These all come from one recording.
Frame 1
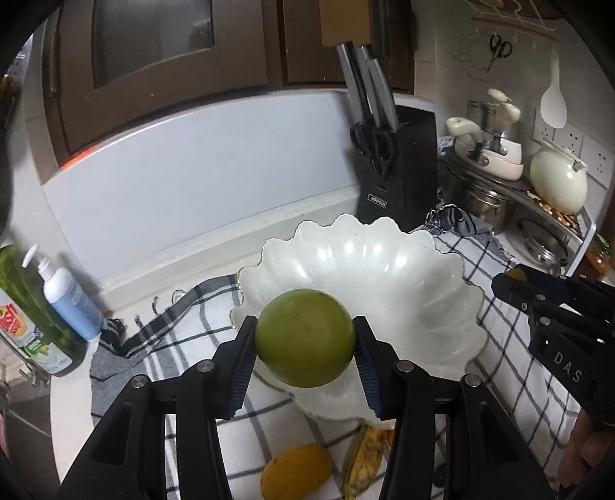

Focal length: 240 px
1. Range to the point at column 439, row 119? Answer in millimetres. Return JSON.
{"value_mm": 442}
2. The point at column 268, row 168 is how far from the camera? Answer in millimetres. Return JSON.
{"value_mm": 346}
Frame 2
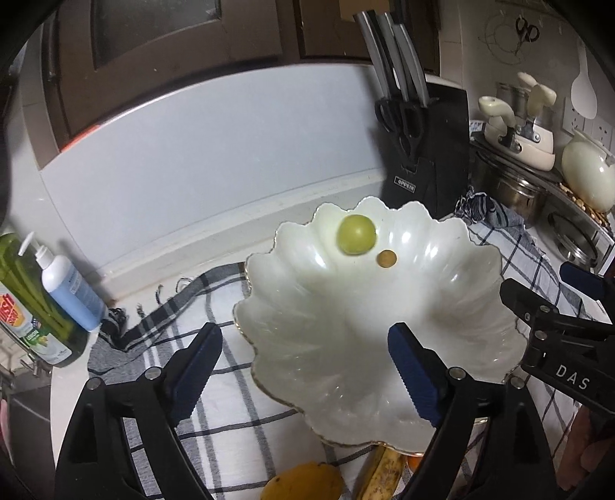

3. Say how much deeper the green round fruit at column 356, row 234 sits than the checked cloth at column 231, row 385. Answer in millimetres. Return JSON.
{"value_mm": 71}
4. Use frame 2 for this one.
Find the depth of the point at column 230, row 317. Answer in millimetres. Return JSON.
{"value_mm": 269}
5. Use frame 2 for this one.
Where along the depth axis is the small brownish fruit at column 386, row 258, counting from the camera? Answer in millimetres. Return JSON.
{"value_mm": 288}
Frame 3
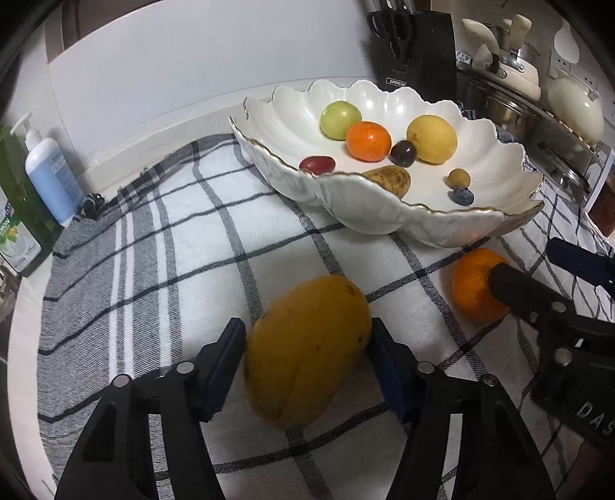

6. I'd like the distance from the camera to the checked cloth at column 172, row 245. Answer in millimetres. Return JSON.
{"value_mm": 170}
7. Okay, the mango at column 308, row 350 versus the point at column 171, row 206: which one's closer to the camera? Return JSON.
{"value": "mango at column 308, row 350"}
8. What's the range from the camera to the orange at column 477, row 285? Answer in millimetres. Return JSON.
{"value_mm": 105}
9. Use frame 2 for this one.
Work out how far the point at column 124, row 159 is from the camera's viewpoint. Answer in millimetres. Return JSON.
{"value_mm": 210}
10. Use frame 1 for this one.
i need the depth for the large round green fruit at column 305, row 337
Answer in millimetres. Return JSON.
{"value_mm": 91}
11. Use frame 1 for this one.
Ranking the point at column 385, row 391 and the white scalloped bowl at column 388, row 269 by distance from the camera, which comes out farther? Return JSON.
{"value": "white scalloped bowl at column 388, row 269"}
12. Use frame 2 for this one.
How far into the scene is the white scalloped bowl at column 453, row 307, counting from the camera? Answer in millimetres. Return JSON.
{"value_mm": 234}
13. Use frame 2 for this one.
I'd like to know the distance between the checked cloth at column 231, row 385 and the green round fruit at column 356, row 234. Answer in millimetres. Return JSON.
{"value_mm": 220}
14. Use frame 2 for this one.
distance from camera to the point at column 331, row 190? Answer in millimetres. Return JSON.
{"value_mm": 370}
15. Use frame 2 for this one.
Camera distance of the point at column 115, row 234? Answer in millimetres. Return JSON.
{"value_mm": 261}
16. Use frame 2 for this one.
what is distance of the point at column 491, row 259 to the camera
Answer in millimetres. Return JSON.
{"value_mm": 210}
